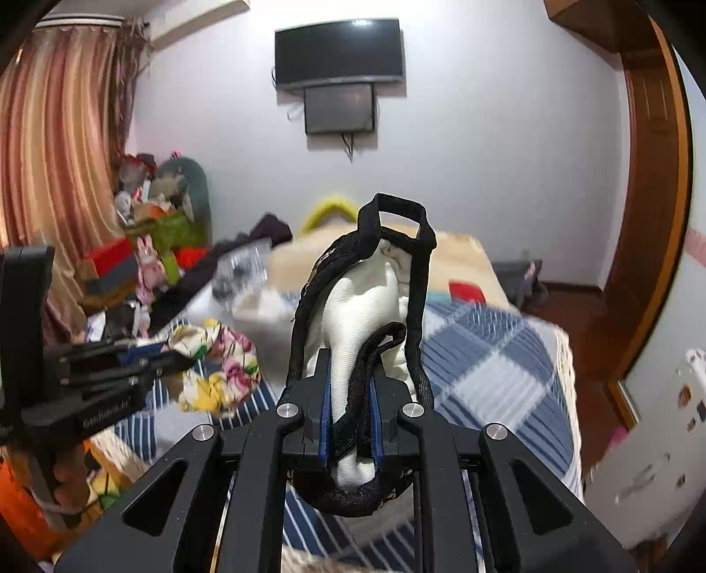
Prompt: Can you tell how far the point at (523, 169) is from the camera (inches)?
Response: Around 50.7 inches

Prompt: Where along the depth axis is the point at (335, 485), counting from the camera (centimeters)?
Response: Around 8.4 centimeters

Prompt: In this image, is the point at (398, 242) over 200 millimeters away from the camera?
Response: Nope

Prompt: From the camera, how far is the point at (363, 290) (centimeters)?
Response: Around 11.3 centimeters

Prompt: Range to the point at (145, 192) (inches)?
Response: Around 54.7 inches

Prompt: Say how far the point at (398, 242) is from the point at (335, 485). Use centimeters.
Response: Around 10.5 centimeters

